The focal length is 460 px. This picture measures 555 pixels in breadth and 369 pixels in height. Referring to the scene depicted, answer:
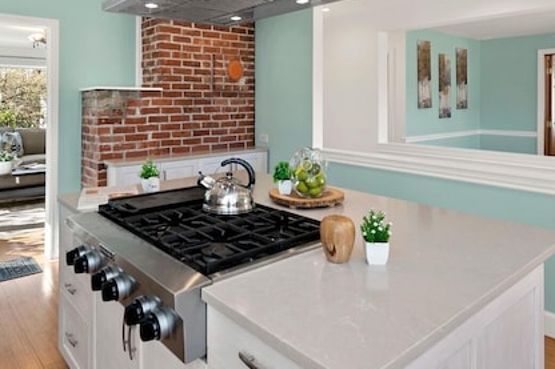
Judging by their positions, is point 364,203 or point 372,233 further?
point 364,203

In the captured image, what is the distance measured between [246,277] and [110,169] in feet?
9.37

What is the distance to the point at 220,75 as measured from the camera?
173 inches

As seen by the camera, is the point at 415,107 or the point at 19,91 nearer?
the point at 415,107

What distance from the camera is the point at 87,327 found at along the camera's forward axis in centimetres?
185

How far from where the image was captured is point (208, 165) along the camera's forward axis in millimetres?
4123

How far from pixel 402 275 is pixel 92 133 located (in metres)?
3.28

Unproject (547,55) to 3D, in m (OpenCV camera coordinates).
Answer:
(3.86, -1.87, 6.80)

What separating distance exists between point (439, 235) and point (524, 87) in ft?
21.2

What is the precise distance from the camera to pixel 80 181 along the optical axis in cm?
406

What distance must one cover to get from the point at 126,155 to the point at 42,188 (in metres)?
3.02

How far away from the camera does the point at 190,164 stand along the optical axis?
403 cm

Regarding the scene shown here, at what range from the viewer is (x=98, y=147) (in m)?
3.79

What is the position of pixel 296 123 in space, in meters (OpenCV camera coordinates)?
(0.17, -0.56, 4.19)

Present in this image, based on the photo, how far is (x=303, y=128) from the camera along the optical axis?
413 cm

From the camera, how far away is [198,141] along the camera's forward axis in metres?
4.38

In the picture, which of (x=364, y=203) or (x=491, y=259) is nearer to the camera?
(x=491, y=259)

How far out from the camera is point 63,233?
2020mm

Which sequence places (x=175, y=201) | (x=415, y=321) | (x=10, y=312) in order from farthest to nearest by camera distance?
(x=10, y=312) → (x=175, y=201) → (x=415, y=321)

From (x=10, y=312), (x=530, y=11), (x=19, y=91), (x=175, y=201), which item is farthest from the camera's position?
(x=19, y=91)

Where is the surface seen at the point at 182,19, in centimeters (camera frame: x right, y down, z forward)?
(-44, -76, 204)

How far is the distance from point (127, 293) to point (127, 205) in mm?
573

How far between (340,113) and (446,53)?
257 centimetres
